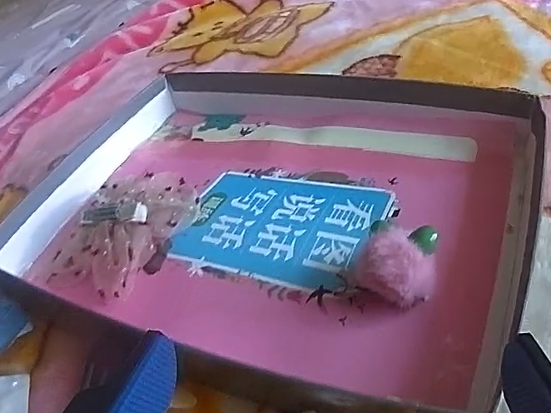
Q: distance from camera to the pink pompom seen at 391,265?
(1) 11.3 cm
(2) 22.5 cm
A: 2
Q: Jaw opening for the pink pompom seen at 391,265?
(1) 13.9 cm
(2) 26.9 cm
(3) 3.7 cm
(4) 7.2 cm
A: 3
